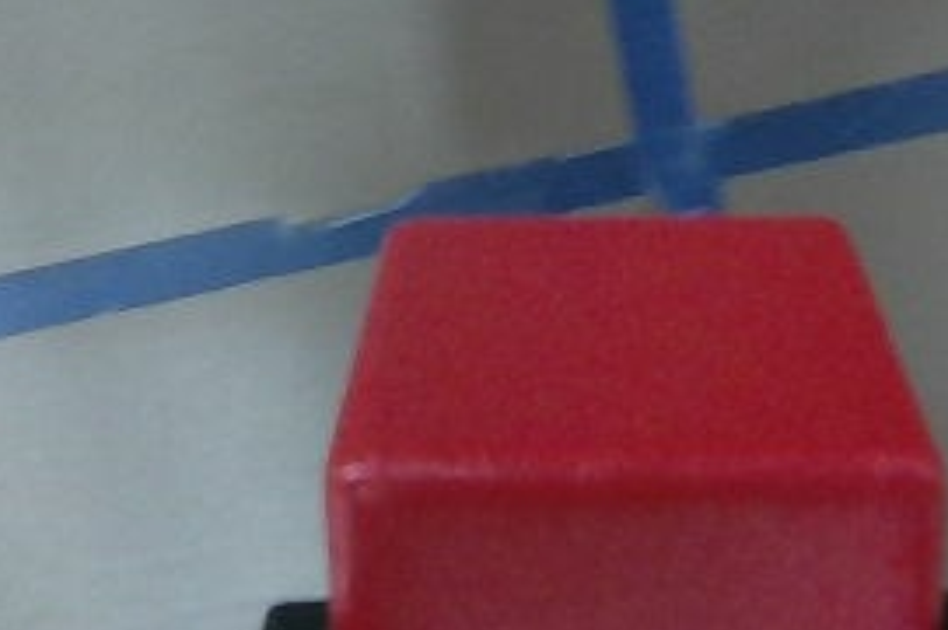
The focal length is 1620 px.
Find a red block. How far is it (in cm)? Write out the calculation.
Pixel: (634, 467)
Endpoints: (334, 575), (939, 575)
Span in pixels = 939 - 334 = 605 px
Real span ≈ 4.9 cm
Distance from the camera = focal length · real span / span in pixels = 1620 · 4.9 / 605 = 13.1 cm
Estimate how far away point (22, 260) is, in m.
0.257
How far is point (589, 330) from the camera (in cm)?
14.7
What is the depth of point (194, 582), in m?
0.270
